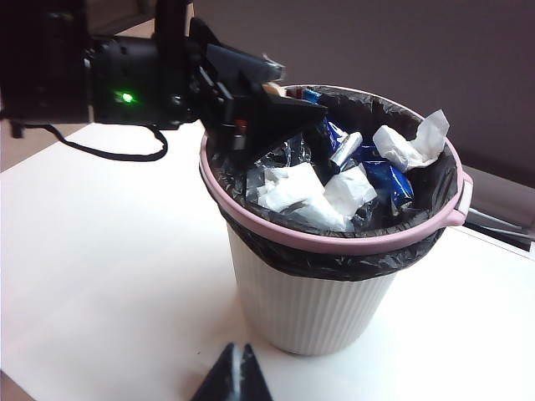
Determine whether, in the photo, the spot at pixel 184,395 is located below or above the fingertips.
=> below
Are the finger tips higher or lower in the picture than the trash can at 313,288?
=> lower
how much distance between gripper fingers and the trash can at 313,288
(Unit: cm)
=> 26.7
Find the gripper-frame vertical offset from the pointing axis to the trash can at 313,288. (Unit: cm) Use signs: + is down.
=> 17.5
